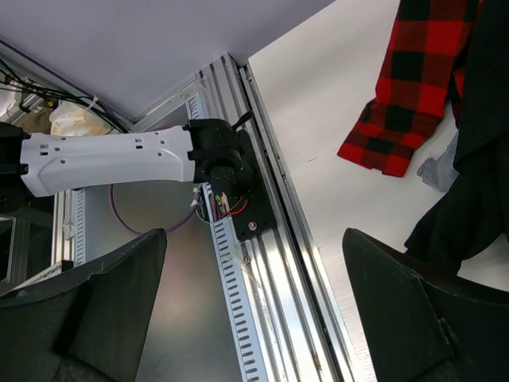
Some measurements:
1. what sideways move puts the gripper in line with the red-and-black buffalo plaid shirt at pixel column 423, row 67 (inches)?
Right by 8.5in
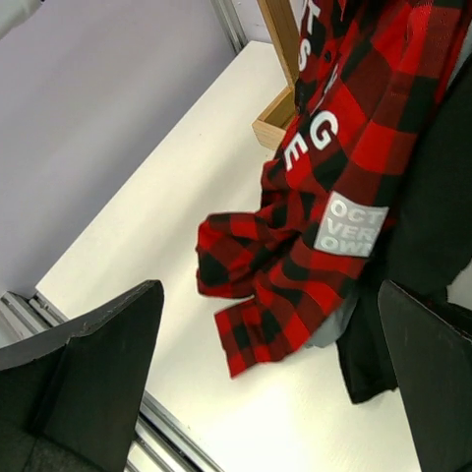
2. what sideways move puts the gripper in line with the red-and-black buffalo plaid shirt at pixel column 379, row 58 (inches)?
Right by 3.2in
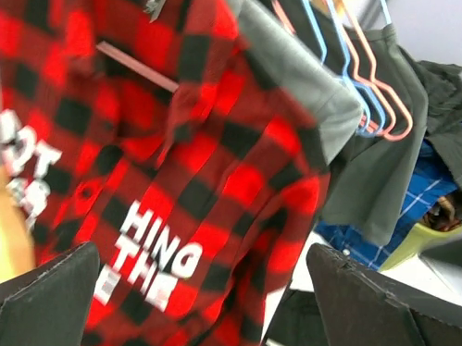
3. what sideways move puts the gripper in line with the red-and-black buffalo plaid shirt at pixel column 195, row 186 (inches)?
Left by 0.6in
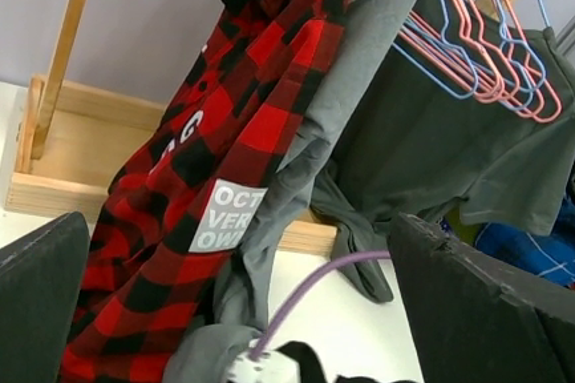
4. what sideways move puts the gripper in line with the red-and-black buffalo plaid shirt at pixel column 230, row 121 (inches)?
Left by 0.6in
